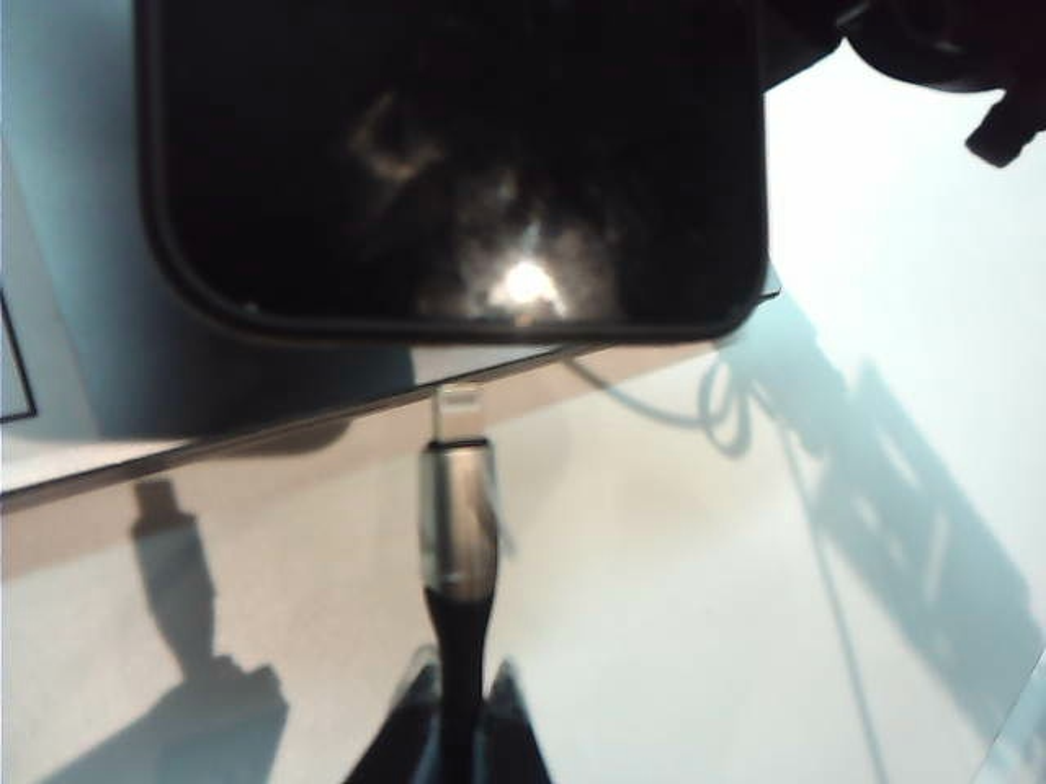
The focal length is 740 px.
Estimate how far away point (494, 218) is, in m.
0.087
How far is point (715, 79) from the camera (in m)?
0.099
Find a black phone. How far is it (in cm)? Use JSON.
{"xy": [371, 170], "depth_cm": 8.0}
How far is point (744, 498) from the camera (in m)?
0.249
